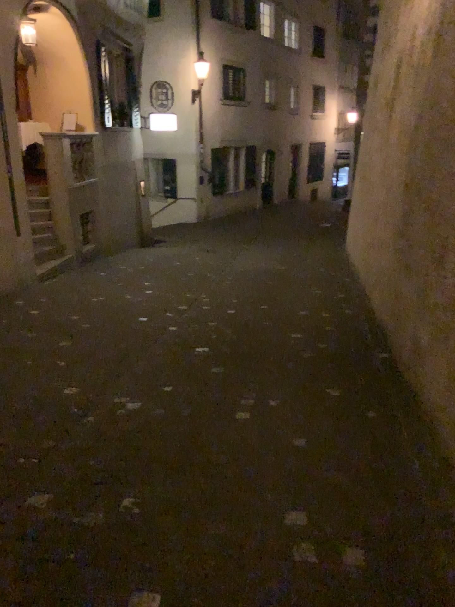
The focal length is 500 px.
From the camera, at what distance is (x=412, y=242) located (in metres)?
3.47

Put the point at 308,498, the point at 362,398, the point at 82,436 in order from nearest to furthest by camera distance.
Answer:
the point at 308,498 → the point at 82,436 → the point at 362,398

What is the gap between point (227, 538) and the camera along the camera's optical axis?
6.50ft

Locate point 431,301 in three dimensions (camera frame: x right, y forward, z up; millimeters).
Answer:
(1180, 2883, -25)

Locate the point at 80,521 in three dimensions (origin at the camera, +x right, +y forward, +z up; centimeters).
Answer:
(-61, 209, -94)

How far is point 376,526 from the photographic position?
80.5 inches

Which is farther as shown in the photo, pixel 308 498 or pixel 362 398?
pixel 362 398

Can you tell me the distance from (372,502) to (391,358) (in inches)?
79.6

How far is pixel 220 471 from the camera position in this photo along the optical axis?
8.10ft

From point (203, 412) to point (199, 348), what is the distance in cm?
135

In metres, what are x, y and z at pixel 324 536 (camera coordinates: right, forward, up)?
(0.39, 1.98, -0.95)

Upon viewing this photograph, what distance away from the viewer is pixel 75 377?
3768 millimetres

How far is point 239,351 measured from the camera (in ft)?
14.5

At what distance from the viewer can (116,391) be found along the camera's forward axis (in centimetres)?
353

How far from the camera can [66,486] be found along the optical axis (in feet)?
7.79

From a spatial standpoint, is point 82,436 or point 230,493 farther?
point 82,436

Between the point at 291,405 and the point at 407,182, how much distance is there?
196 cm

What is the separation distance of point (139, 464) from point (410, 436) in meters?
1.49

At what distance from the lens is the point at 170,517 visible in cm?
212

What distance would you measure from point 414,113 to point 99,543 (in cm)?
363

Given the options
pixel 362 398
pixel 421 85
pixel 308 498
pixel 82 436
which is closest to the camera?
pixel 308 498

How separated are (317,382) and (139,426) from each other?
1.38m

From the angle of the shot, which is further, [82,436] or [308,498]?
[82,436]
